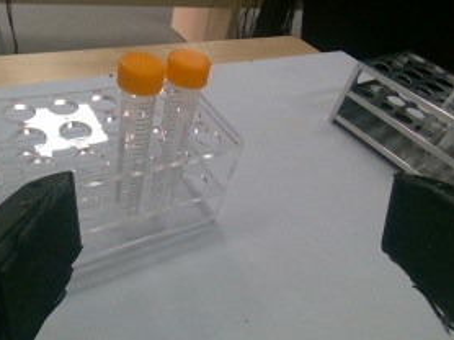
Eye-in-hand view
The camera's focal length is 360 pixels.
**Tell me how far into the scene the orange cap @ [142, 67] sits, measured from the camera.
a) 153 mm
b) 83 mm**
a

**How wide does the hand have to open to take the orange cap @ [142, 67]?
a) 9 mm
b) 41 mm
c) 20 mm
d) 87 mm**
c

